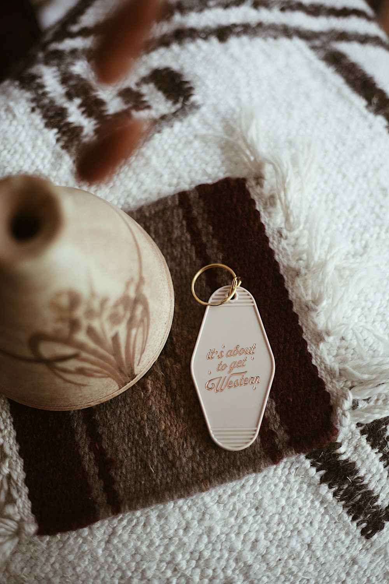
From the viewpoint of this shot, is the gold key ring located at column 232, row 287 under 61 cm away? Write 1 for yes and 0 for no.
1
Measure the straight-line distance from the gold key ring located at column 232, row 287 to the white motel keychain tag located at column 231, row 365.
~43 mm
